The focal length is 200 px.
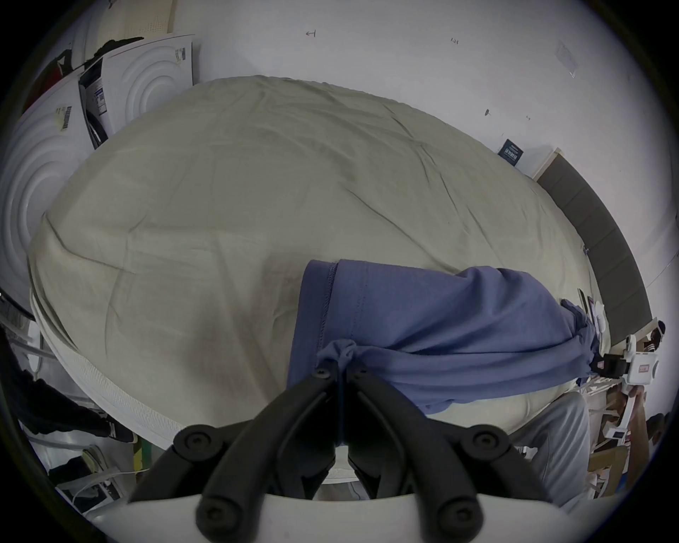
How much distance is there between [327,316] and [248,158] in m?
0.223

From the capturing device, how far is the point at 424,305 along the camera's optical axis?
13.7cm

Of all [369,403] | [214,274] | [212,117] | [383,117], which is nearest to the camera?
[369,403]

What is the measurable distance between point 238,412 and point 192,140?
37.3 cm

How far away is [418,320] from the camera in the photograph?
136 millimetres

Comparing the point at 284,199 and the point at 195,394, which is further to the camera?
the point at 284,199

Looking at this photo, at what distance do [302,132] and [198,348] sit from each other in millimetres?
321

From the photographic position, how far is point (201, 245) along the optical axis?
146 millimetres

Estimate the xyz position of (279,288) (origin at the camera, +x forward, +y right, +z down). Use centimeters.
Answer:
(14.4, -4.5, 1.2)

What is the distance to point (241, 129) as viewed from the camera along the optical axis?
251 millimetres

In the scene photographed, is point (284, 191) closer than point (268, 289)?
No

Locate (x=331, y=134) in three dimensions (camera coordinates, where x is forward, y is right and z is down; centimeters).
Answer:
(28.3, -1.3, -22.8)

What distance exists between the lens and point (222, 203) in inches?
6.79

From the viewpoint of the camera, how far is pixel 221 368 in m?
0.109

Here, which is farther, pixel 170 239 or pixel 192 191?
pixel 192 191

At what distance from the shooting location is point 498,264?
22.4cm

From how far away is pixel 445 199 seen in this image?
259 mm

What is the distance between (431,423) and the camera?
0.050 m

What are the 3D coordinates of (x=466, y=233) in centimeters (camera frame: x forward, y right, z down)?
(23.4, 17.1, -5.2)

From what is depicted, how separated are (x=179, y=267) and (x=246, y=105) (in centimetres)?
41.3

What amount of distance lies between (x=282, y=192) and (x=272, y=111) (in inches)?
10.95

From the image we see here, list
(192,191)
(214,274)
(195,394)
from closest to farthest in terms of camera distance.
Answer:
(195,394), (214,274), (192,191)

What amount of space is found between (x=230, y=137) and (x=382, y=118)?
0.376 m
